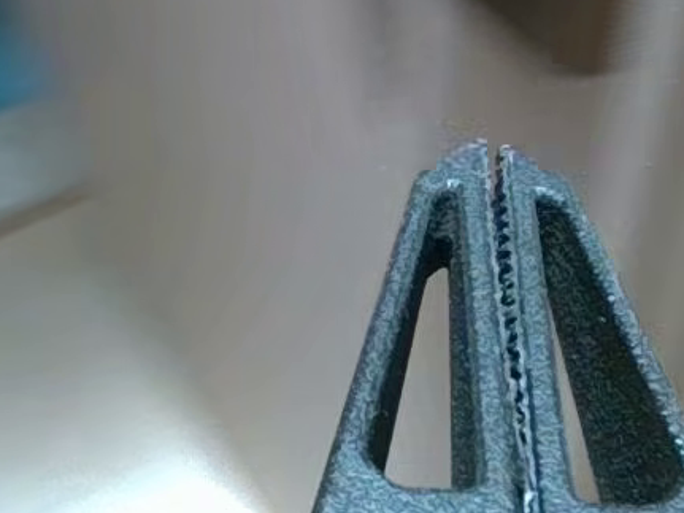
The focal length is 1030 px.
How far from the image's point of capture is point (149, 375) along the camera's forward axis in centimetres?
127.7

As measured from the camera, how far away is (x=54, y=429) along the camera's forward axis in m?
1.238

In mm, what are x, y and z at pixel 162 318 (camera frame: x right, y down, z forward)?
(-206, 69, 1188)

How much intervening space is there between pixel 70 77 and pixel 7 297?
415 millimetres

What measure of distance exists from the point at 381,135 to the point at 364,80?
2.5 cm

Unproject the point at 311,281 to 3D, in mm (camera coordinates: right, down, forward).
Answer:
(-18, 14, 609)

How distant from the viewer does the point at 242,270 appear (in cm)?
74.3

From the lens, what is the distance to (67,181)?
1.507 m

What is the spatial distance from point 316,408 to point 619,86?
490 mm

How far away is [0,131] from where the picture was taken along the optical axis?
1.595 metres

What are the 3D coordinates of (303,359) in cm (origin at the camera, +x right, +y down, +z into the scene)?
(-2.6, 6.9, 69.8)

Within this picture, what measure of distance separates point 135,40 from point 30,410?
0.649 metres

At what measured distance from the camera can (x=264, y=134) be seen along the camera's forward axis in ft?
1.871

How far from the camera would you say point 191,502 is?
3.805 ft

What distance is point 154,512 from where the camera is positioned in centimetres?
115.5

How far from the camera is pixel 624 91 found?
268 mm

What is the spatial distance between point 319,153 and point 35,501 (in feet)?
2.684

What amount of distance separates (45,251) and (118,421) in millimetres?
310
